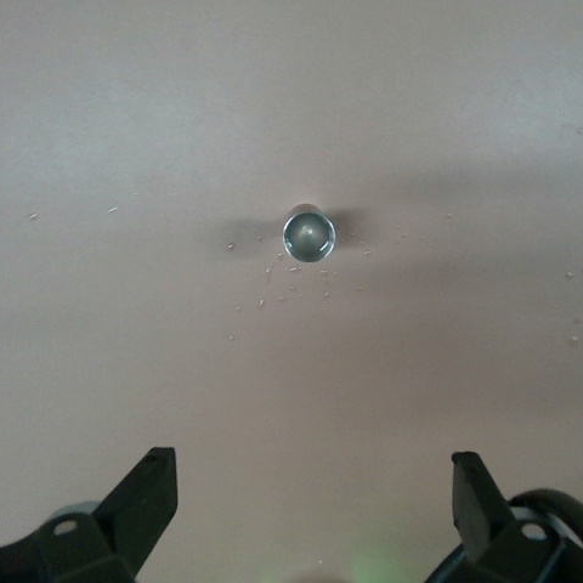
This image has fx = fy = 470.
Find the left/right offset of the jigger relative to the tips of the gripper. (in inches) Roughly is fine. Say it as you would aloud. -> Left by one inch
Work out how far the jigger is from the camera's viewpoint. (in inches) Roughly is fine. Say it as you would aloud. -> Seventeen inches
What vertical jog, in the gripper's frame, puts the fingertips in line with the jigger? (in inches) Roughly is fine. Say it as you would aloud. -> Up by four inches
